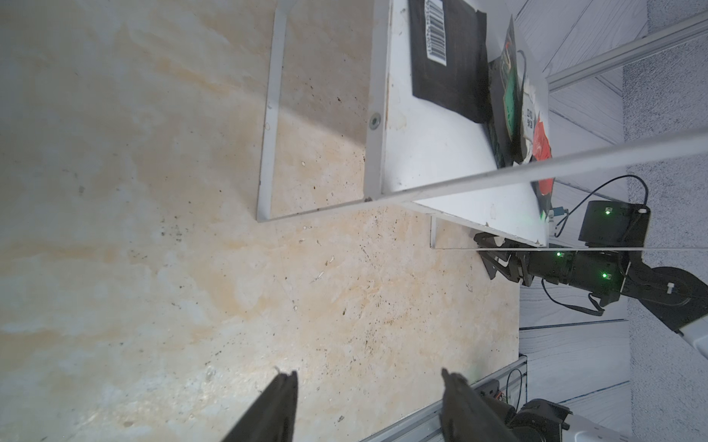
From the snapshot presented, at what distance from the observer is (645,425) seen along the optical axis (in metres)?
0.508

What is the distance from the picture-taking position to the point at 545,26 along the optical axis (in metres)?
0.602

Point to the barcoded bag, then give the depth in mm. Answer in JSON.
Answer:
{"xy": [445, 53], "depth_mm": 157}

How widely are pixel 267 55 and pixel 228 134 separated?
89 millimetres

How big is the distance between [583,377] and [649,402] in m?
0.111

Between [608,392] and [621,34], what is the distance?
777 millimetres

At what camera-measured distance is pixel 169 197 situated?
0.665 ft

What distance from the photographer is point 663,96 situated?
0.579m

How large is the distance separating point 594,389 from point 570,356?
75 mm

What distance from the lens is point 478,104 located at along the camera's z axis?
18.1cm

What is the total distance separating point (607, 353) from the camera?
570 mm

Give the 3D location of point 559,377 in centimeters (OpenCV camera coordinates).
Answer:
(53.6, 38.1, 62.9)

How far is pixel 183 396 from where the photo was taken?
19.7cm

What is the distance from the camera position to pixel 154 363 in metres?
0.188

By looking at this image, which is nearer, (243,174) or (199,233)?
(199,233)

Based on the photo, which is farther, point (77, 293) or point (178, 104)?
point (178, 104)

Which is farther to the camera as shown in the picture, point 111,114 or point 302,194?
point 302,194

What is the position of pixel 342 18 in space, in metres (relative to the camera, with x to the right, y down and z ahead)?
(-0.013, -0.231, 0.327)
